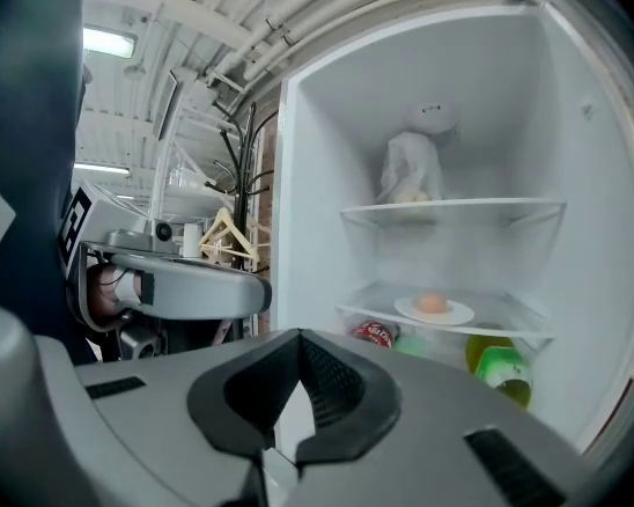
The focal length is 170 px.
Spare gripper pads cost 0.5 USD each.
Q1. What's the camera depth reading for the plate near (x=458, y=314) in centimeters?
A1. 26.4

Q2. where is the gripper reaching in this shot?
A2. inside an open fridge

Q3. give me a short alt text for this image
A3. A robot gripper faces an open white fridge with a few food and drink items on its shelves.

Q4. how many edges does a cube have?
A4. 12 edges

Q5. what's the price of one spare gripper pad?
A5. 0.5 USD

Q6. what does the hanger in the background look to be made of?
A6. wood

